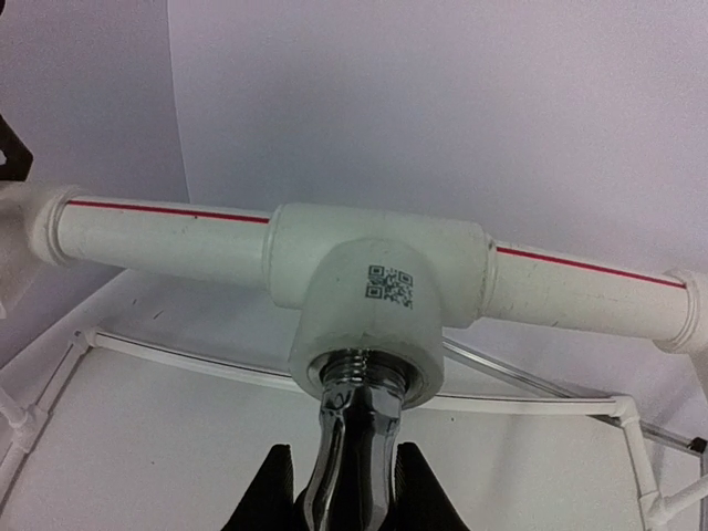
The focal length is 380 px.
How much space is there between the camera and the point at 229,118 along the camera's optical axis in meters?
0.59

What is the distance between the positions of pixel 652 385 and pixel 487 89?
0.50m

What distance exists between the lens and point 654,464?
39.4cm

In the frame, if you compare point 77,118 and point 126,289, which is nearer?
point 77,118

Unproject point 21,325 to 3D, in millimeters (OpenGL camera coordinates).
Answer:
(-560, -103, -488)

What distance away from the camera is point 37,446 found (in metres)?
0.36

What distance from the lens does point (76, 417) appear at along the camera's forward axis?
0.41m

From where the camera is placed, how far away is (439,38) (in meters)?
0.37

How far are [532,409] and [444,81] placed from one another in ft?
1.47

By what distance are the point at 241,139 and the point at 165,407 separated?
434mm

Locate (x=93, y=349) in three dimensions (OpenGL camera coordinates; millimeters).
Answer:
(-398, -131, -502)

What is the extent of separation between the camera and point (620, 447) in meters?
0.43

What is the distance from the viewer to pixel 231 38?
49.7cm

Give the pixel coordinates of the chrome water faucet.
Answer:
[354, 443]

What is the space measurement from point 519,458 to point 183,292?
23.06 inches

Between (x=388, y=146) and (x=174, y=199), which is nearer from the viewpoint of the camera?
(x=388, y=146)

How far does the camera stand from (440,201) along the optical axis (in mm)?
485

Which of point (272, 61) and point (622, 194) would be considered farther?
point (272, 61)

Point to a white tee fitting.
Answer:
(372, 304)
